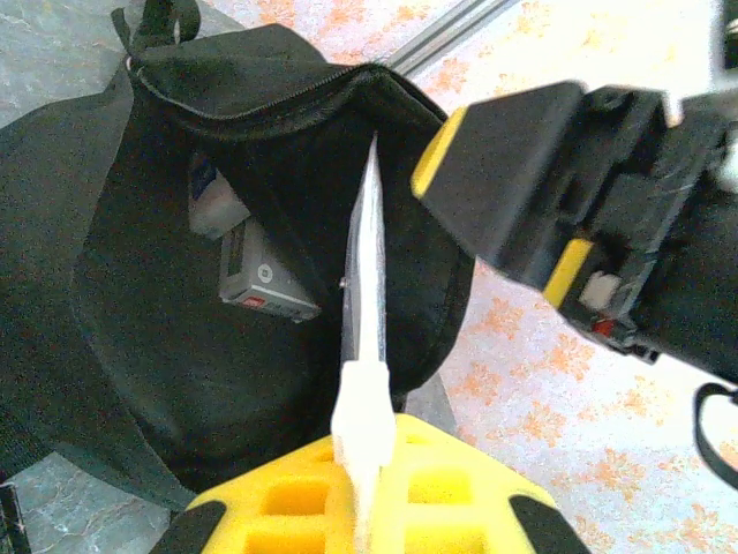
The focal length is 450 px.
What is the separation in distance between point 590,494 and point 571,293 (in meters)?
0.515

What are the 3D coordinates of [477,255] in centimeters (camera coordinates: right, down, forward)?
(3.5, -0.7, 13.7)

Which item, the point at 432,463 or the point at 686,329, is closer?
the point at 432,463

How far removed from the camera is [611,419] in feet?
1.723

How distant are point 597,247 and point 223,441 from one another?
0.268m

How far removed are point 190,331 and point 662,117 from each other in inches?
11.91

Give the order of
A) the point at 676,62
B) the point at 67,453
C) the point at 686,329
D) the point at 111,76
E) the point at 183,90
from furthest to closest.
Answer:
the point at 676,62 → the point at 111,76 → the point at 183,90 → the point at 67,453 → the point at 686,329

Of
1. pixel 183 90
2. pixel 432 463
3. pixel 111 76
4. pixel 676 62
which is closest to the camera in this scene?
pixel 432 463

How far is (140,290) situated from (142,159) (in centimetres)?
10.1

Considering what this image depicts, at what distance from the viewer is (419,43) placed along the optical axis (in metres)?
0.656

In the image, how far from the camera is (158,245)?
33.1 centimetres

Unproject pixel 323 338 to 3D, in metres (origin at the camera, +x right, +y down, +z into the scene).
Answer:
(-0.037, 0.056, 0.417)

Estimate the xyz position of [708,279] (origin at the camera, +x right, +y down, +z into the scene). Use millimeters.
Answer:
(97, 0, 126)

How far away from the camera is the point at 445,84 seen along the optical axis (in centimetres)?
65.7

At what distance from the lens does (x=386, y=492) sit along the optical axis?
63mm

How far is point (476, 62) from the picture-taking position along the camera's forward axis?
632 mm

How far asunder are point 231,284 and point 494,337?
0.384m

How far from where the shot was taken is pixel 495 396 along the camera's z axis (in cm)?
60.3

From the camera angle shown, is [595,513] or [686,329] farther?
[595,513]

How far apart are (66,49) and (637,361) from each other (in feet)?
2.048

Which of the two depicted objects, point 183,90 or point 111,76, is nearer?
point 183,90

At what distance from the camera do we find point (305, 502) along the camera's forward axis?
0.227 feet

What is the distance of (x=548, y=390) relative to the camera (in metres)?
0.565
